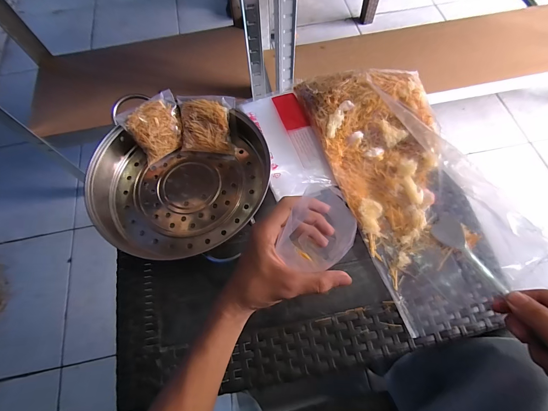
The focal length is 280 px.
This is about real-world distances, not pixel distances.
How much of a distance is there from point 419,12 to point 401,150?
1.239 metres

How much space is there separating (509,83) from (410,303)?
1134 mm

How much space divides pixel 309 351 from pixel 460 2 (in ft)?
5.860

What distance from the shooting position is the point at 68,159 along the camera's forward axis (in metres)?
0.721

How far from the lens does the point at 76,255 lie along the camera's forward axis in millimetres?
868

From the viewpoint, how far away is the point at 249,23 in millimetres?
534

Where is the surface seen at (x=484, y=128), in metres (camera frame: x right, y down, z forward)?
(0.811, -0.298, 1.073)

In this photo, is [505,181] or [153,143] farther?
[505,181]

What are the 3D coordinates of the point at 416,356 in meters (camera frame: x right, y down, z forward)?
(0.220, 0.233, 0.430)

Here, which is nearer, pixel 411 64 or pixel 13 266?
pixel 13 266

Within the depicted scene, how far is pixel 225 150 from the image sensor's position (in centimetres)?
46.8

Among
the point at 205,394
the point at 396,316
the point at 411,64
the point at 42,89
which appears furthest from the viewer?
the point at 411,64

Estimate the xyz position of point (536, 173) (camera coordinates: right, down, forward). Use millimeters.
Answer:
(927, -112, 985)

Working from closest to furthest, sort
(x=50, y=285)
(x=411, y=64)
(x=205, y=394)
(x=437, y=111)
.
(x=205, y=394) → (x=50, y=285) → (x=411, y=64) → (x=437, y=111)

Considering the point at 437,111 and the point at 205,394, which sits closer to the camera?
the point at 205,394

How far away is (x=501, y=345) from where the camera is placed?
1.104ft

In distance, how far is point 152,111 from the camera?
440mm

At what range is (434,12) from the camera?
4.361ft

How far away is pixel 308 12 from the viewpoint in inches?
50.86

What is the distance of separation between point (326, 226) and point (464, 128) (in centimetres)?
108.7

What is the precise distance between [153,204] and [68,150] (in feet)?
1.517

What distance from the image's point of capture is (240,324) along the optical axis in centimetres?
29.2

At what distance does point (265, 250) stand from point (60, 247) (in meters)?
0.873
